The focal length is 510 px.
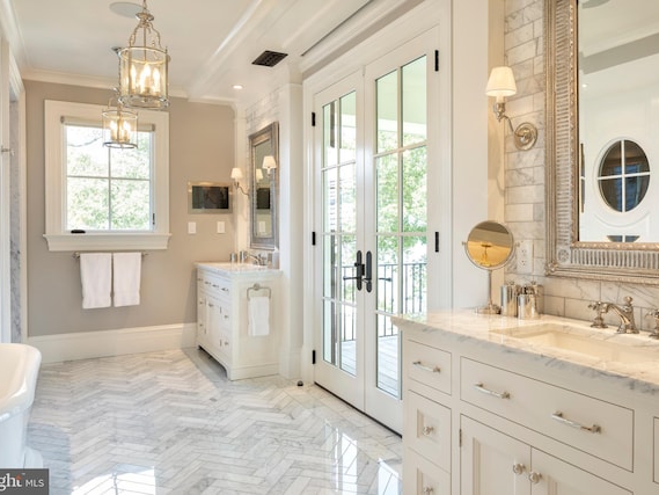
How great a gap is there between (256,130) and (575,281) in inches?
147

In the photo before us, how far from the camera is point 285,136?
412cm

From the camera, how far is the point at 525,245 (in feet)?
7.25

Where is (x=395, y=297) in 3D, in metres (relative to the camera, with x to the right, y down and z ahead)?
(0.39, 0.29, 2.98)

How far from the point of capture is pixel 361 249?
3.29m

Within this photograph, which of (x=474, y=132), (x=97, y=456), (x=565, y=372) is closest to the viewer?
(x=565, y=372)

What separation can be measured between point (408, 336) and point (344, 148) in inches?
72.9

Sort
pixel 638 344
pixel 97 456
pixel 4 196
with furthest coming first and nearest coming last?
pixel 4 196 > pixel 97 456 > pixel 638 344

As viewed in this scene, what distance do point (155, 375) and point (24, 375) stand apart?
7.12 feet

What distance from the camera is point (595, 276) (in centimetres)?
190

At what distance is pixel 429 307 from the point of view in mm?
2652

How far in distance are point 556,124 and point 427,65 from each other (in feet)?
2.79

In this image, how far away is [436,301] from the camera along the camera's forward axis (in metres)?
2.59

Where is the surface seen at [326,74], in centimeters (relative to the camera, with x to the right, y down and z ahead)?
(-2, -125, 368)

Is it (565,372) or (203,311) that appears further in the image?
(203,311)

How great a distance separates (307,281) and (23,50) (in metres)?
2.93

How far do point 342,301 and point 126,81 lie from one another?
2.02m

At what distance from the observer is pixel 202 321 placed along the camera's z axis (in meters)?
5.03

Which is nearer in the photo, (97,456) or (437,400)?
(437,400)

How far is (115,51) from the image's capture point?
4.12 meters

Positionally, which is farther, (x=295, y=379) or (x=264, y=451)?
(x=295, y=379)

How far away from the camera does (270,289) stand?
4.20 meters

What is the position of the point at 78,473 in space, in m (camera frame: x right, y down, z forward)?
(-1.26, 1.14, 2.57)
